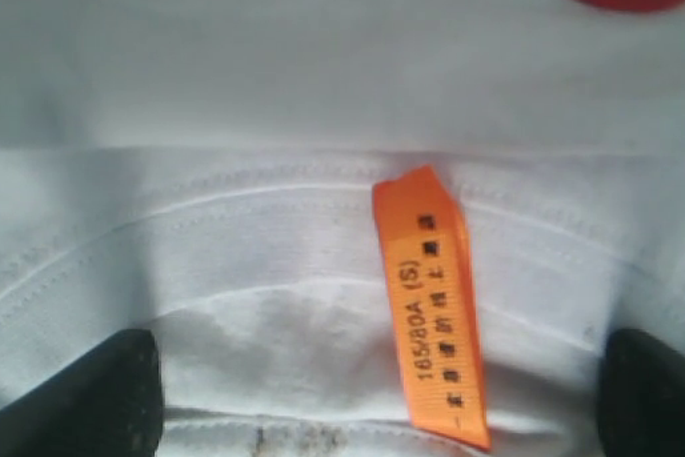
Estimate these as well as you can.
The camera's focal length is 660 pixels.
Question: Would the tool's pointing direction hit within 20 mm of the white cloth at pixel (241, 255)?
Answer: Nope

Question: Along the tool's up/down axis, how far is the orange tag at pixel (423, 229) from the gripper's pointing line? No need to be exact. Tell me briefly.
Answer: Should be 31 mm up.

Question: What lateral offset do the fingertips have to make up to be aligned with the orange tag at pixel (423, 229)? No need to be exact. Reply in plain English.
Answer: Roughly 7 mm to the right for the orange tag at pixel (423, 229).

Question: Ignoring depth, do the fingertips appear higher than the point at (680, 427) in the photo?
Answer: Yep.

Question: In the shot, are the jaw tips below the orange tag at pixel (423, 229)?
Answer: Yep.

